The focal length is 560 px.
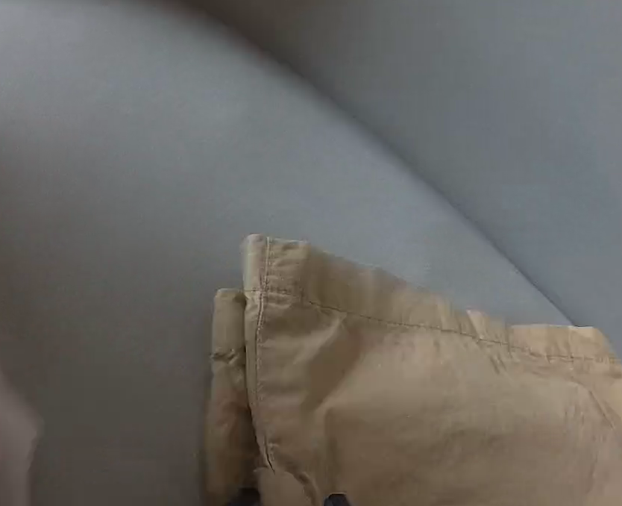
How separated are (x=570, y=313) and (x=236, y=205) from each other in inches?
12.51

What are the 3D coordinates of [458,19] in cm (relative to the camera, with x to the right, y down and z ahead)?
(11.6, -19.1, 40.6)

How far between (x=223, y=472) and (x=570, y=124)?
394 millimetres

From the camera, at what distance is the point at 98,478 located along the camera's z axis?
0.422ft

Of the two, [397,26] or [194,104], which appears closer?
[194,104]

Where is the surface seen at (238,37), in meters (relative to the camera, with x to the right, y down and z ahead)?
(-0.057, -0.179, 0.428)

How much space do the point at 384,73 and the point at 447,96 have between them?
51 mm

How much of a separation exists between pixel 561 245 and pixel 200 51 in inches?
12.35

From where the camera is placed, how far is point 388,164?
407 mm

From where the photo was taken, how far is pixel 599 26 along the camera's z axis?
39.1cm

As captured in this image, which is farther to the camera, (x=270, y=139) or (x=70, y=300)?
(x=270, y=139)

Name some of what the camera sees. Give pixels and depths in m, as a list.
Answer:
- grey sofa seat (109, 179): 0.216 m
- backrest (511, 73): 0.408 m

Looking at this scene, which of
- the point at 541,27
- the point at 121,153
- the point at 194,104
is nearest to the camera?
the point at 121,153

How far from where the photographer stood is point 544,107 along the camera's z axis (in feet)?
1.341

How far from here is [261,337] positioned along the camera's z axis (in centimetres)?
16.5

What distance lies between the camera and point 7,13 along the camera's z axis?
0.278m

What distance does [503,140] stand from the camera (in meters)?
0.418

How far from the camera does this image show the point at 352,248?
0.934 feet
